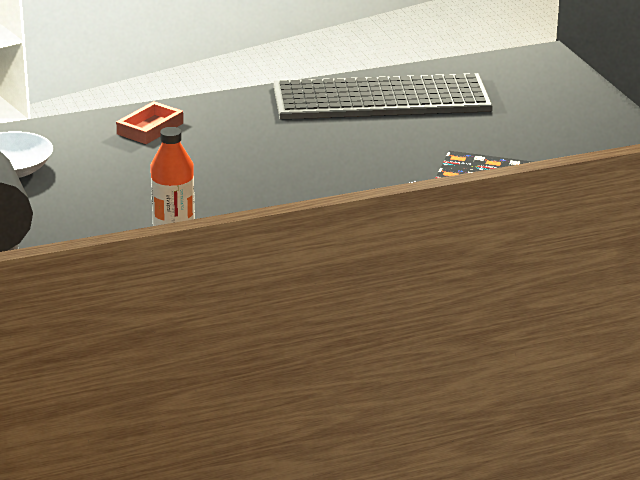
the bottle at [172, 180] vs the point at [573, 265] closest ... The point at [573, 265].
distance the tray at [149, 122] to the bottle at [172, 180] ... 0.44 metres.
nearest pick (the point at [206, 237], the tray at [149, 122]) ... The point at [206, 237].
